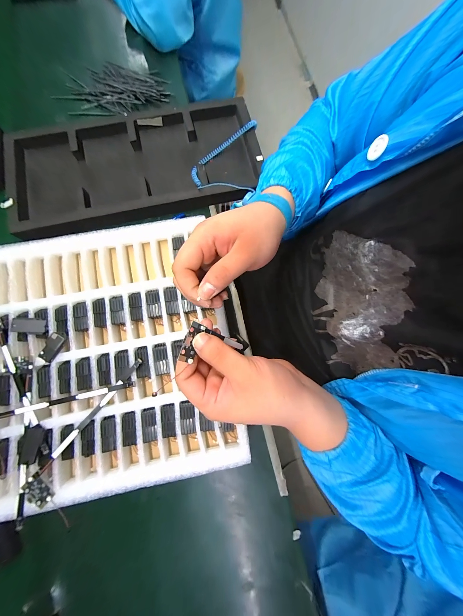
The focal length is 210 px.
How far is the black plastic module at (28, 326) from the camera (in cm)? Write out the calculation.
Opposite edges: (10, 324), (47, 327)
Actual size ≈ 4.8 cm
Size in the image = √((47 − 10)² + (327 − 324)²) = 37 px
Depth = focal length × actual size / size in the image = 210 × 4.8 / 37 = 27.2 cm
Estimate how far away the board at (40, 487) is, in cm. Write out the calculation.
Opposite edges: (139, 358), (29, 503)
Actual size ≈ 22.5 cm
Size in the image = √((139 − 29)² + (503 − 358)²) = 182 px
Depth = focal length × actual size / size in the image = 210 × 22.5 / 182 = 26.0 cm
